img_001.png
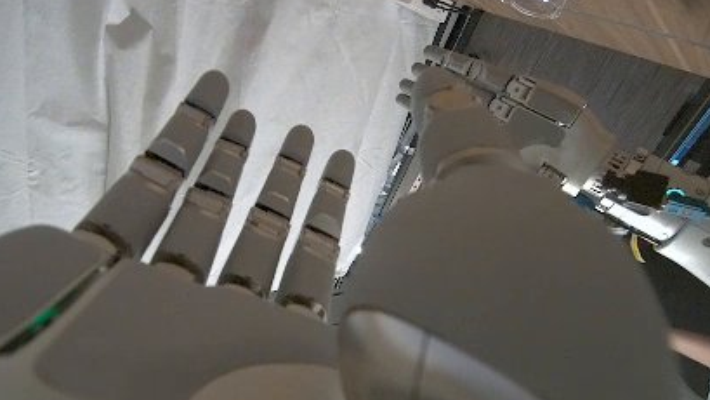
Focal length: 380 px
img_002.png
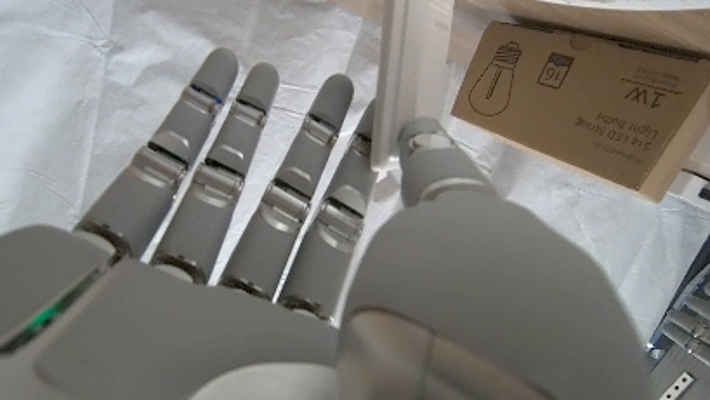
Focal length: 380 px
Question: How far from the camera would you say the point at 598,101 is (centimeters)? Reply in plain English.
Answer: In this image, the depth of the point at 598,101 is roughly 31.1 cm.

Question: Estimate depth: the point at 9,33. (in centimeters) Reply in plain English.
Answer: The point at 9,33 lies at roughly 49.4 cm from the camera.

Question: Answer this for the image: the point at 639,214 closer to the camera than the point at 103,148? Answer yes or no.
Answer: No

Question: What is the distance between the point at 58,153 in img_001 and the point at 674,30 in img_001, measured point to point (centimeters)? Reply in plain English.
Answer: The actual distance between the point at 58,153 in img_001 and the point at 674,30 in img_001 is close to 86.6 cm.

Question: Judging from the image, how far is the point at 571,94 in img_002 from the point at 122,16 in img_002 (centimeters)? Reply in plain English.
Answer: Measured in 3D, the distance from the point at 571,94 in img_002 to the point at 122,16 in img_002 is 61.5 cm.

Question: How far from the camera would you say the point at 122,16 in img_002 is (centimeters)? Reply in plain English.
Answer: In camera coordinates, the point at 122,16 in img_002 has a depth of 55.9 cm.

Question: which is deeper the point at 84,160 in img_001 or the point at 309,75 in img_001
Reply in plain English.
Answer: As for the point at 84,160 in img_001 and the point at 309,75 in img_001, the farther away is the point at 309,75 in img_001.

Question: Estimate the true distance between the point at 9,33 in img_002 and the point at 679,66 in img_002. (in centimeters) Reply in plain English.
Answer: A straight line from the point at 9,33 in img_002 to the point at 679,66 in img_002 would be 76.3 cm long.

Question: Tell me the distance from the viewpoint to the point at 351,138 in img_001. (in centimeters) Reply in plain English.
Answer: The scene depth at the point at 351,138 in img_001 is 102.6 cm.

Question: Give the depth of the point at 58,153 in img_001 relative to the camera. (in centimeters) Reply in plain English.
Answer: The distance between the lens and the point at 58,153 in img_001 is 57.6 cm.

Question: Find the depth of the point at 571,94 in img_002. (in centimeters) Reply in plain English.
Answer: The point at 571,94 in img_002 lies at roughly 32.0 cm from the camera.

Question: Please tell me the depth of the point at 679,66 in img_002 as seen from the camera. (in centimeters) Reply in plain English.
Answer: The depth of the point at 679,66 in img_002 is 28.6 cm.

